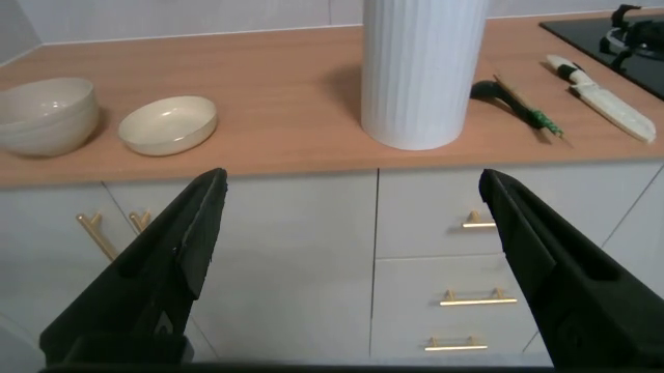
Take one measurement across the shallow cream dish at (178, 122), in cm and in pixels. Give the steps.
Real size ≈ 12.6 cm
Edge pixels: (123, 141), (216, 110)
Apparent size = √((216 − 123)² + (141 − 110)²) = 98 px
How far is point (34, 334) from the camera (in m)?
0.820
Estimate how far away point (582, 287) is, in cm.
7.1
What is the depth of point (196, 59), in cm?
67.4
